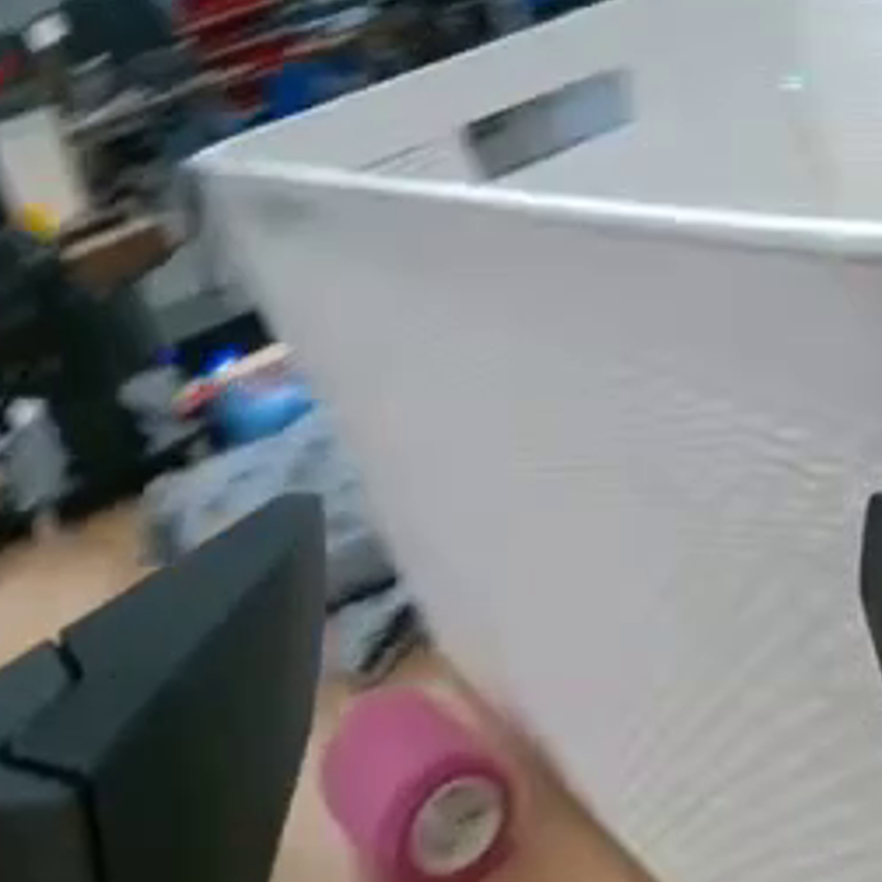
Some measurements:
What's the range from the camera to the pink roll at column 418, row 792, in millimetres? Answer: Approximately 330 millimetres.
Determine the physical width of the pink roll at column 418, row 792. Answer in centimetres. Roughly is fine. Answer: Around 6 centimetres across.
